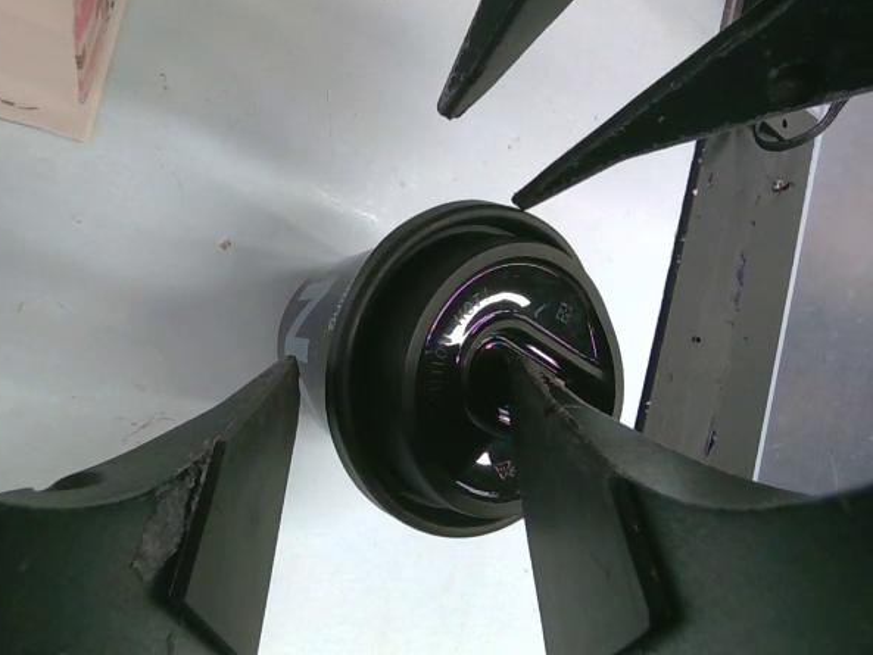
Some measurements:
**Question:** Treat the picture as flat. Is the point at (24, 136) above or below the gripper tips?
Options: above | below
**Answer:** above

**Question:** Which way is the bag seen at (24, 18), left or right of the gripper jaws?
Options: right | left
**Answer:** left

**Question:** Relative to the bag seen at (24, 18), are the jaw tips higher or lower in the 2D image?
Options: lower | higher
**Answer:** lower

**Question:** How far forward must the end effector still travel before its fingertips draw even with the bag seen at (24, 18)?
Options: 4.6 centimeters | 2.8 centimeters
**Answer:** 2.8 centimeters

